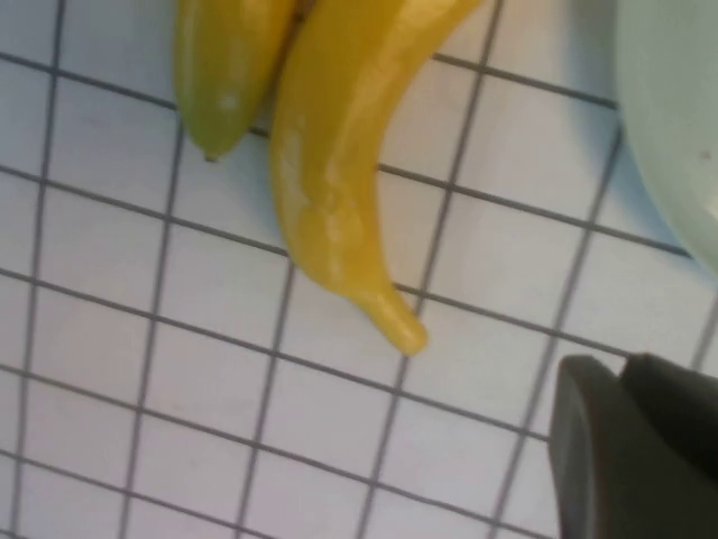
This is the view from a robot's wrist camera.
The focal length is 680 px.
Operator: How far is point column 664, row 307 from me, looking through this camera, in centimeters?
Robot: about 24.1 cm
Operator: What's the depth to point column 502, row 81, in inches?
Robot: about 9.1 in
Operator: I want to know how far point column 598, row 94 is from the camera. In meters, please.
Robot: about 0.229 m
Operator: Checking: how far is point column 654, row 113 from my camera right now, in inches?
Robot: about 8.8 in
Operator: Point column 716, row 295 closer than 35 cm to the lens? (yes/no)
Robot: yes
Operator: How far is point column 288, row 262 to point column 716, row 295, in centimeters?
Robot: about 15.2 cm
